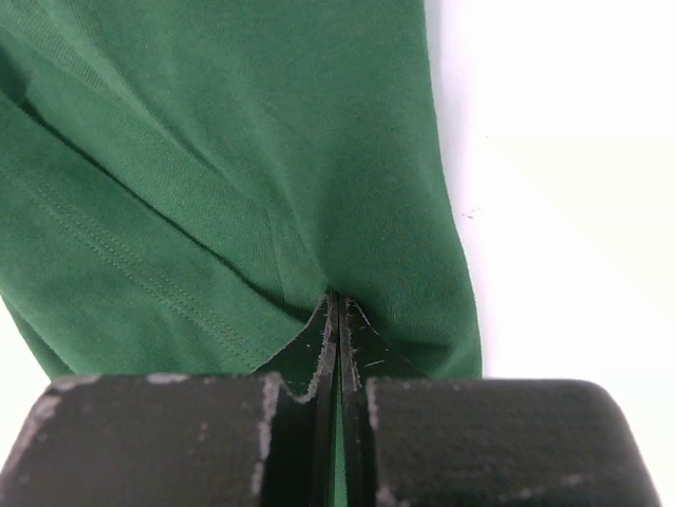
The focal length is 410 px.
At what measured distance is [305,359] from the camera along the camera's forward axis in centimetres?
8.6

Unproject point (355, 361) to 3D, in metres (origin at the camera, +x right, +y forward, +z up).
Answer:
(0.003, 0.085, -0.022)

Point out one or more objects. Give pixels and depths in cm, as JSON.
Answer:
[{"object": "green t-shirt", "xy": [243, 158], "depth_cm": 14.2}]

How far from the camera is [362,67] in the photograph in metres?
0.120

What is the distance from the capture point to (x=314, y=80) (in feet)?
0.405

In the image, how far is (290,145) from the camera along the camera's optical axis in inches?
5.20

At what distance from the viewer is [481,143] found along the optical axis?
149mm

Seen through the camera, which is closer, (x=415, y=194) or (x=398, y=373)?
(x=398, y=373)

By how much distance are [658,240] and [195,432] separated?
17.0 cm

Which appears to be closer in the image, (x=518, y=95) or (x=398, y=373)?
(x=398, y=373)

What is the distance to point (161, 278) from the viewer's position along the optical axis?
166 mm

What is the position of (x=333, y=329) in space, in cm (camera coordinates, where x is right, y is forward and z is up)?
(-0.2, 10.8, -1.9)

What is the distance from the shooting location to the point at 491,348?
163 mm

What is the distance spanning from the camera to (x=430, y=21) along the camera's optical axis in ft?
0.476

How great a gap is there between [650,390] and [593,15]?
13.8cm

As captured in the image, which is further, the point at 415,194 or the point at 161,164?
the point at 161,164

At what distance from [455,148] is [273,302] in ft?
0.301
